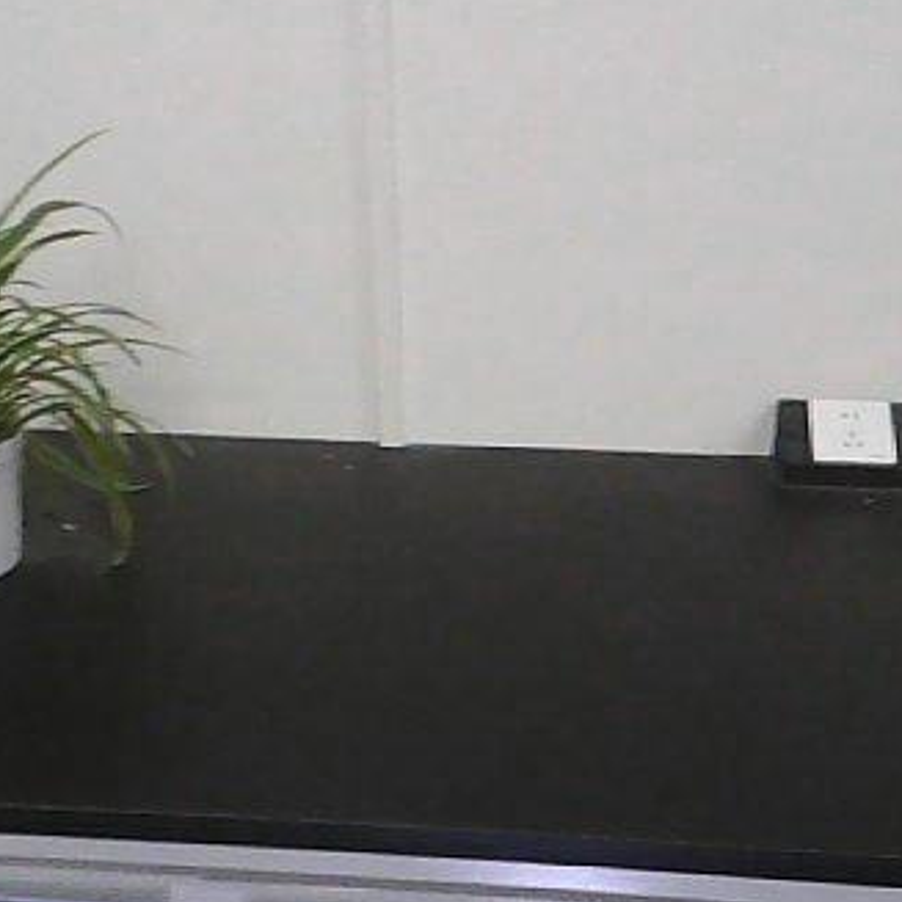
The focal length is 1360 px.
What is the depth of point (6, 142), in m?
1.456
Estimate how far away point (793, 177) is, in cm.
139.8
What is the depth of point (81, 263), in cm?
149.5
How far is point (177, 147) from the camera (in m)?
1.428
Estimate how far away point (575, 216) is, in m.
1.419
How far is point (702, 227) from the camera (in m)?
1.420
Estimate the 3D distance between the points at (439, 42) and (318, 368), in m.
0.363
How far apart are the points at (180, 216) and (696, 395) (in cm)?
59.1
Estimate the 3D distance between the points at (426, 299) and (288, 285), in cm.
15.1
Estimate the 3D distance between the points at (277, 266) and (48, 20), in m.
0.332
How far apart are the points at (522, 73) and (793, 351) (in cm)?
40.8
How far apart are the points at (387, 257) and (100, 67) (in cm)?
35.1
